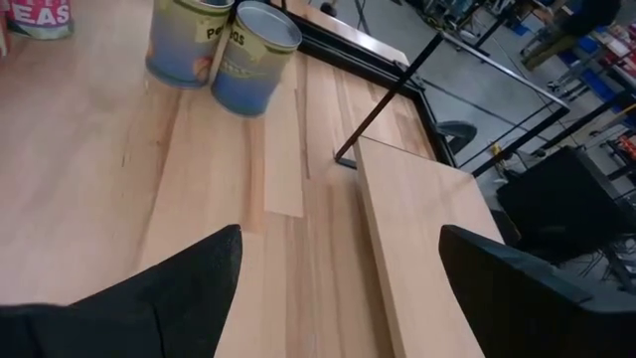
Would a 400 millimeters advance of the TCP along its approach vector fall short of the red-labelled can at (41, 20)?
a. Yes b. No
b. No
the move, not forward, that aims the claw at the red-labelled can at (41, 20)?
a. left by 256 millimeters; up by 90 millimeters b. right by 256 millimeters; down by 90 millimeters c. left by 256 millimeters; down by 90 millimeters d. right by 256 millimeters; up by 90 millimeters
a. left by 256 millimeters; up by 90 millimeters
